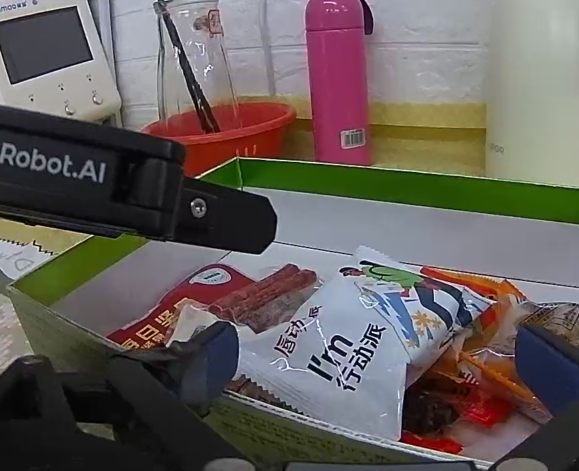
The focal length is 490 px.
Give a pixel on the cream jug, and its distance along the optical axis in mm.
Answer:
(554, 64), 367 mm

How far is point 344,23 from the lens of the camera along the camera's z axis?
1.582ft

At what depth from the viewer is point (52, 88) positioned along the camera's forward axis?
646mm

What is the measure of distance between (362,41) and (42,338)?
0.425 metres

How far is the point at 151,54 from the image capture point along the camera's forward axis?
0.718 meters

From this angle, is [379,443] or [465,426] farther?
[465,426]

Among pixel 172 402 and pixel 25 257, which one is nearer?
pixel 172 402

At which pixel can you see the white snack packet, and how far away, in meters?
(357, 352), 0.194 meters

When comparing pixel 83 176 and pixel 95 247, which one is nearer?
pixel 83 176

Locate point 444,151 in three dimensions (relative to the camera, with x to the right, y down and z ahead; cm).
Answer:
(17.7, -9.6, 54.6)

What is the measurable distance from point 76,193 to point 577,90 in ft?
1.347

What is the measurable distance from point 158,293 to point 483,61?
423 mm

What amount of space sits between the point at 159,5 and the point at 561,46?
41.4cm

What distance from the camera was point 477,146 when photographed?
1.754ft

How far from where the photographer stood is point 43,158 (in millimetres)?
97

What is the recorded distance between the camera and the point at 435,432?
189 millimetres

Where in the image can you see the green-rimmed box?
[444, 188]

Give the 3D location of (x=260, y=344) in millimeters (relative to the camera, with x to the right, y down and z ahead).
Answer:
(-13, 46, 210)

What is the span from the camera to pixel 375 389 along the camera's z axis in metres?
0.182

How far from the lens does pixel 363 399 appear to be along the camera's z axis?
18.2cm
